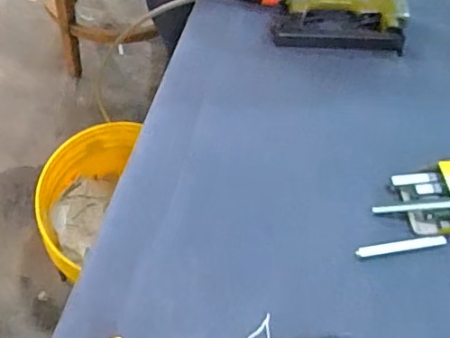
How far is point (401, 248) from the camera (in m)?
0.597
